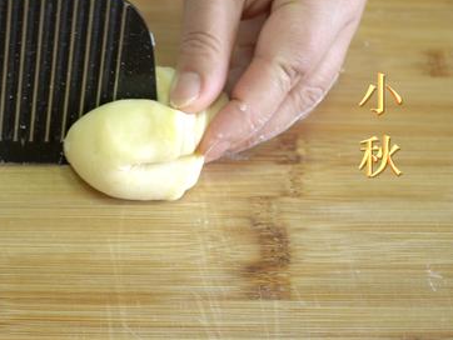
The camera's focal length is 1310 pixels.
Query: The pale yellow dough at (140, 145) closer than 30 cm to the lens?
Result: no
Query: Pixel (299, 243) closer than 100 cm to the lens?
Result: yes
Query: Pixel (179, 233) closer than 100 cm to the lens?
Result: yes
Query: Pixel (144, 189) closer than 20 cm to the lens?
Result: no
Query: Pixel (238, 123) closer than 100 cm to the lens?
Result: yes
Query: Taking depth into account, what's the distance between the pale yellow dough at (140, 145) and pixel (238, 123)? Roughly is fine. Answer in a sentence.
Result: A string stretched from the pale yellow dough at (140, 145) to pixel (238, 123) would measure 4 cm.
